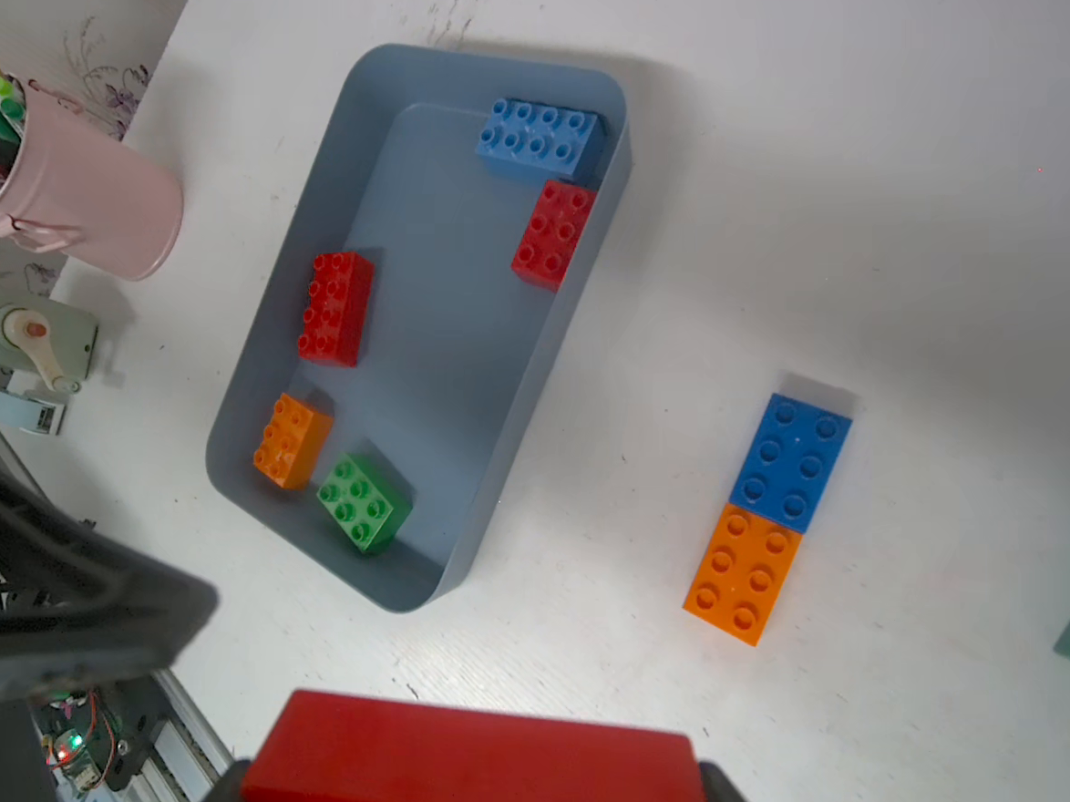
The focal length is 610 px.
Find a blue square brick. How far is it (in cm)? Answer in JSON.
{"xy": [801, 436], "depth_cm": 25.8}
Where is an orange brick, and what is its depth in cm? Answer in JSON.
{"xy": [752, 550], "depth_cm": 25.8}
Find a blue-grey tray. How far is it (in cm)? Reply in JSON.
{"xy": [406, 200], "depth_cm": 38.9}
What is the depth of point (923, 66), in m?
0.272
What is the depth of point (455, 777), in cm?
8.3
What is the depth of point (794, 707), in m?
0.259
